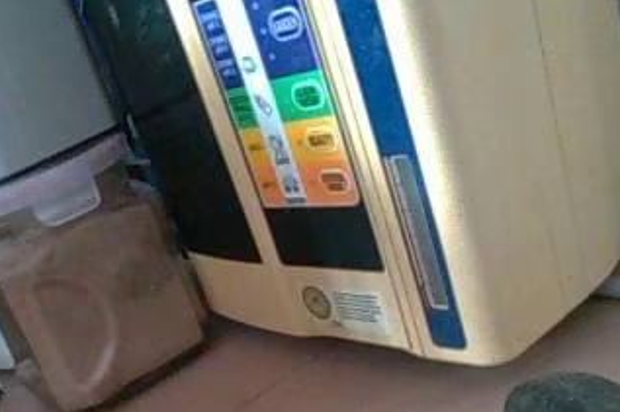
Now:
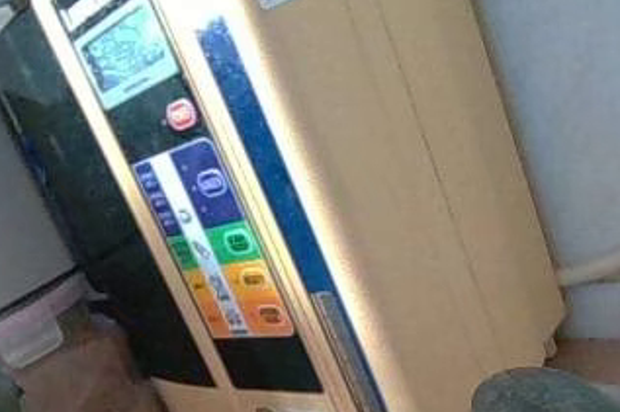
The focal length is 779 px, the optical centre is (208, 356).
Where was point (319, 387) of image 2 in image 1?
[379, 265]
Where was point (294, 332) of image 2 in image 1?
[359, 202]
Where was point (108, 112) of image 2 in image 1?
out of view
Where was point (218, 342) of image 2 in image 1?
[269, 212]
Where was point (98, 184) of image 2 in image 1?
[152, 27]
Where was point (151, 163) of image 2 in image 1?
[216, 0]
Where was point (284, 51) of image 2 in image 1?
out of view
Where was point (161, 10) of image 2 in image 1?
out of view
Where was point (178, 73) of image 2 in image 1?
out of view
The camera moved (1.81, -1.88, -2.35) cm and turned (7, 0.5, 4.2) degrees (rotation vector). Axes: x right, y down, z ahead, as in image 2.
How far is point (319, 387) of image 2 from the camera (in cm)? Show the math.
In image 1: (379, 265)
Lens distortion: small
Corrected for the turn = (379, 265) rotated by (-7, -0.5, -4.2) degrees = (367, 349)
Disparity in x = 367 − 319 = 48 px
Pixels from centre = 367 − 208 = 159 px
Depth = (focal length × move right − pixels from centre × move ahead) ÷ disparity = (779 × 1.81 − 159 × (-2.35)) ÷ 48 = (1409.99 − (-373.65)) ÷ 48 = 1783.64 ÷ 48 = 37.2 cm
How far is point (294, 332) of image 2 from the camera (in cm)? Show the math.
In image 1: (359, 202)
Lens distortion: small
Corrected for the turn = (359, 202) rotated by (-7, -0.5, -4.2) degrees = (341, 289)
Disparity in x = 341 − 294 = 47 px
Pixels from centre = 341 − 208 = 133 px
Depth = (focal length × move right − pixels from centre × move ahead) ÷ disparity = (779 × 1.81 − 133 × (-2.35)) ÷ 47 = (1409.99 − (-312.55)) ÷ 47 = 1722.54 ÷ 47 = 36.6 cm
